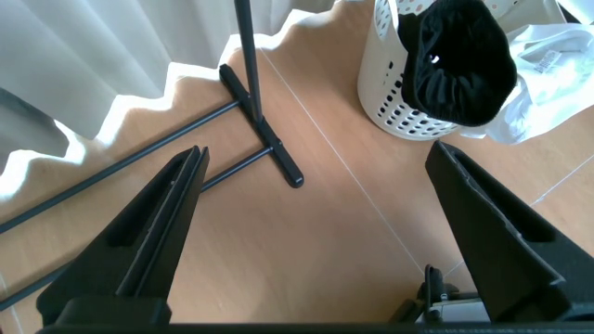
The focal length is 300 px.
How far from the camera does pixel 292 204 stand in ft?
2.577

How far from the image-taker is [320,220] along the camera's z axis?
778 millimetres

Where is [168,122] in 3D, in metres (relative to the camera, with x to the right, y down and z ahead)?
(-0.349, -0.122, 0.837)

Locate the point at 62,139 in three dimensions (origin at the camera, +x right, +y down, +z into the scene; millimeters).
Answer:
(-572, -65, 743)

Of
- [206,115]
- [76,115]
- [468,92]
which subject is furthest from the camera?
[206,115]

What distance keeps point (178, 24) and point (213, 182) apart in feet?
1.251

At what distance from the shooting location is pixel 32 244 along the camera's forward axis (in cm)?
71.9

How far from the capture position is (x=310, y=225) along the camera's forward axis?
2.535 feet

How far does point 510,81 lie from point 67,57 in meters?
0.823

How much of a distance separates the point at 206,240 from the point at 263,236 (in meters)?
0.139

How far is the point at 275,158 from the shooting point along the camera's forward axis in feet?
2.659

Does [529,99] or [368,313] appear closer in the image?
[529,99]

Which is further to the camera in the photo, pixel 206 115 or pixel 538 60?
pixel 206 115

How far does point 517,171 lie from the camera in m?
0.852

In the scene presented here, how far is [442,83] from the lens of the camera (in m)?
0.531

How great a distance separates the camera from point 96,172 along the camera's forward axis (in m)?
0.784

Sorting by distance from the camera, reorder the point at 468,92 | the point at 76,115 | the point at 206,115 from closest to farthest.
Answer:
the point at 468,92, the point at 76,115, the point at 206,115

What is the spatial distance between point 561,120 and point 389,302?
0.529m

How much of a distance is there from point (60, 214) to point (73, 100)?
11.40 inches

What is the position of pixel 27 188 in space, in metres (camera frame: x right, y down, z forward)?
(-0.674, 0.057, 0.759)

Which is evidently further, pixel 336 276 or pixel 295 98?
pixel 295 98

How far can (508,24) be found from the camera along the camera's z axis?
28.87 inches

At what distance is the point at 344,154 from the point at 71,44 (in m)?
0.661
